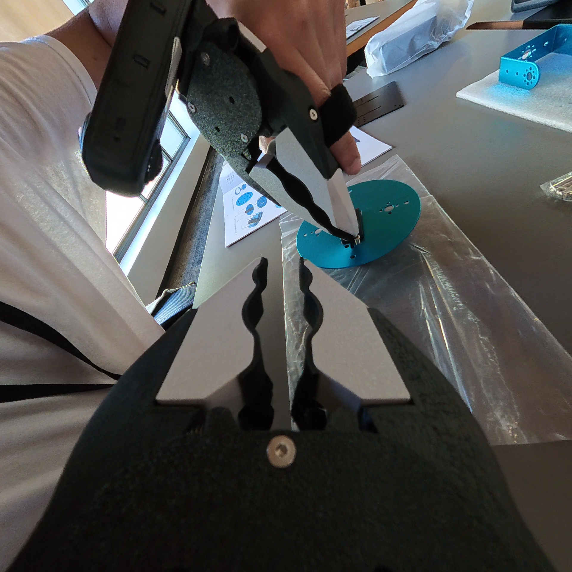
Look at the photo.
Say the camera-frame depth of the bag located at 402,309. About 19.3 cm
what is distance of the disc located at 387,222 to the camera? About 21.3 cm
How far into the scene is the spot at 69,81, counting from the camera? About 23.9 cm
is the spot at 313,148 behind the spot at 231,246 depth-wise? No
